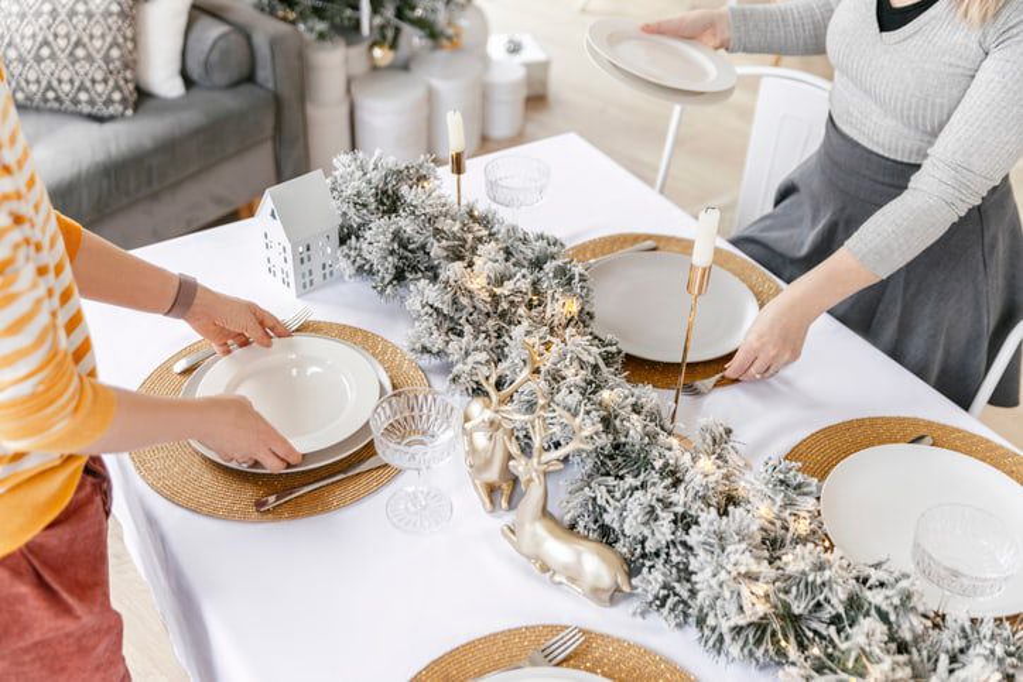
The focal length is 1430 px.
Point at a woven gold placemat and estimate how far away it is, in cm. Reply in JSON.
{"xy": [245, 486], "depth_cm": 179.9}
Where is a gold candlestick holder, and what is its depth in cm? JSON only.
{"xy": [695, 292], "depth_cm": 181.2}
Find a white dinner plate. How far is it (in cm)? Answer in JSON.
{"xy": [311, 456], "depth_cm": 182.6}
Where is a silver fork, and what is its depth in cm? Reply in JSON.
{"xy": [211, 352], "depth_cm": 197.6}
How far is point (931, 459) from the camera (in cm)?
187.6
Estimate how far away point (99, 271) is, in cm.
180.0
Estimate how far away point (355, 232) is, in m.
2.169
